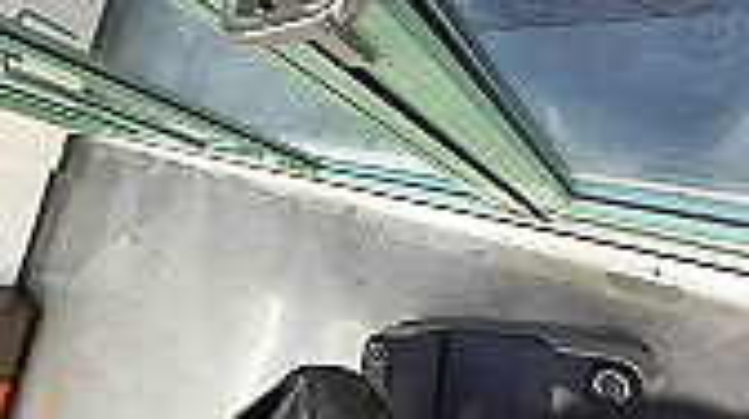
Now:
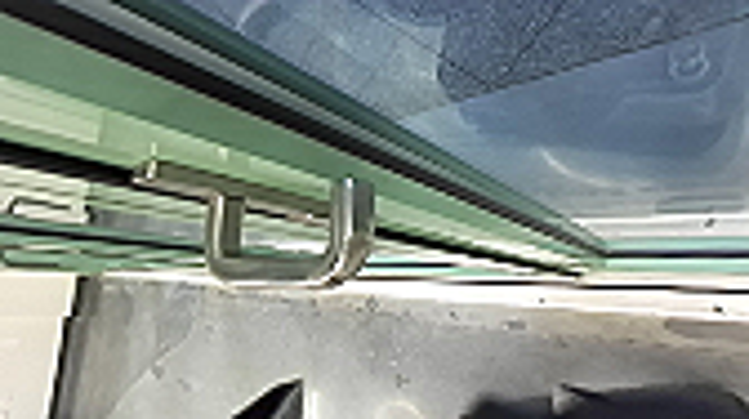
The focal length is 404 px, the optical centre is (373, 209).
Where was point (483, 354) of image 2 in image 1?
[439, 274]
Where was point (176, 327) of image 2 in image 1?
[158, 200]
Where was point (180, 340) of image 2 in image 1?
[161, 213]
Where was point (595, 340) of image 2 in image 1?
[541, 279]
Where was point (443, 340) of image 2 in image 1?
[407, 256]
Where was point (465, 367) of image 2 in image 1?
[420, 282]
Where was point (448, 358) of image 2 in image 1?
[407, 272]
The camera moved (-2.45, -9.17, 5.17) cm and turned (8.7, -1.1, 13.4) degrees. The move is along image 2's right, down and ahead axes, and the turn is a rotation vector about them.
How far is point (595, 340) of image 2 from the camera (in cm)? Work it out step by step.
Match in image 1: (541, 279)
Lens distortion: small
Without the rotation = (541, 279) rotated by (-8.7, 1.1, -13.4) degrees = (575, 300)
Disparity in y = 300 - 340 = -40 px
Pixels from centre = 300 - 209 = 91 px
Depth = (focal length * move down - pixels from centre * move ahead) / disparity = (404 * (-9.17) - 91 * 5.17) / (-40) = (-3704.68 - 470.47) / (-40) = -4175.15 / (-40) = 104.4 cm
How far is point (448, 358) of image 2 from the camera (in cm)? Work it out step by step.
Match in image 1: (407, 272)
Lens distortion: small
Without the rotation = (407, 272) rotated by (-8.7, 1.1, -13.4) degrees = (438, 325)
Disparity in y = 325 - 358 = -33 px
Pixels from centre = 325 - 209 = 116 px
Depth = (focal length * move down - pixels from centre * move ahead) / disparity = (404 * (-9.17) - 116 * 5.17) / (-33) = (-3704.68 - 599.72) / (-33) = -4304.4 / (-33) = 130.4 cm
